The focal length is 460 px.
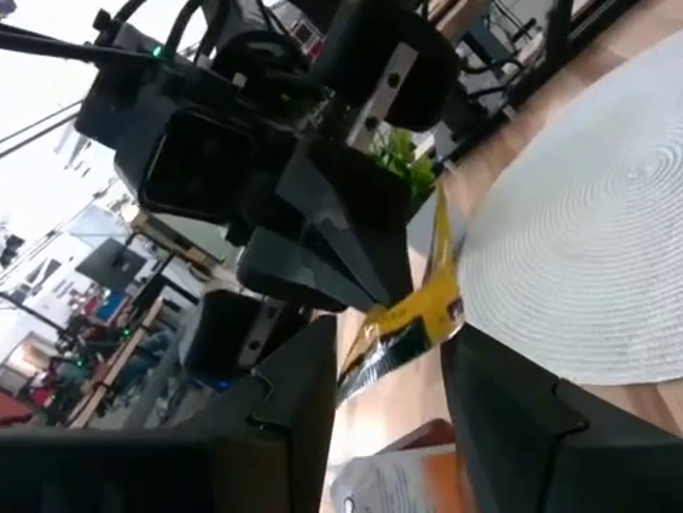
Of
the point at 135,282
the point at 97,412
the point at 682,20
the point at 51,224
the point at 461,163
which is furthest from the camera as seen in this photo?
the point at 51,224

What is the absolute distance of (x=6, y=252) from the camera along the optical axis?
4249 millimetres

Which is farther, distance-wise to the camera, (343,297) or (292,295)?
(292,295)

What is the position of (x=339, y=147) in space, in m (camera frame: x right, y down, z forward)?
(-0.001, -0.045, 0.193)

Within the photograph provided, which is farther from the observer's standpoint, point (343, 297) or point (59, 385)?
point (59, 385)

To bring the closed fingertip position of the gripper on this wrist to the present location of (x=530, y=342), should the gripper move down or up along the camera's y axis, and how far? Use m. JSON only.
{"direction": "down", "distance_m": 0.046}

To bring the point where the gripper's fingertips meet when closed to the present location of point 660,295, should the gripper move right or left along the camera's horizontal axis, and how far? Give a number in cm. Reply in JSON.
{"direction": "right", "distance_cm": 18.7}

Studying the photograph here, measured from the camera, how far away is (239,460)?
0.039 meters

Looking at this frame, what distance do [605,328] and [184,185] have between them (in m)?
0.274

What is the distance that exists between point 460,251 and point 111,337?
165.38 inches

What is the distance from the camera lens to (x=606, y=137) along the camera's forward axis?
42.7cm

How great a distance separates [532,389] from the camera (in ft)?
0.228

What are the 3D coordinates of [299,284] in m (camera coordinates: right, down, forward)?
(-0.018, 0.012, 0.203)

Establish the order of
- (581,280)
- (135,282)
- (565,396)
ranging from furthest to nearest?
(135,282) > (581,280) > (565,396)

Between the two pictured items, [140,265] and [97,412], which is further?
[140,265]

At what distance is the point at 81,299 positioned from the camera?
14.346ft

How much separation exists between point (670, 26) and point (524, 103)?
19.5cm

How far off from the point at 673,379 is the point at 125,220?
529.8cm

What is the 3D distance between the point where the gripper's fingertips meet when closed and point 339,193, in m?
0.092

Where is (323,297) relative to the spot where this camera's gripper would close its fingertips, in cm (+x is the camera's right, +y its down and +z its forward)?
(-2.2, -0.1, 10.3)

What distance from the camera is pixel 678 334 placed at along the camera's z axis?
0.257m

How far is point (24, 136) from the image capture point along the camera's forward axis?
4.421 meters

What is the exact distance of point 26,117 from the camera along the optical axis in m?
4.409

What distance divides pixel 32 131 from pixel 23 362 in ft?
7.170

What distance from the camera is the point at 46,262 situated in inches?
172.12

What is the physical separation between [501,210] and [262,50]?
0.315 meters

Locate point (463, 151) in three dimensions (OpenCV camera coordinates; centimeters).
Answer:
(18.4, -15.8, 69.0)
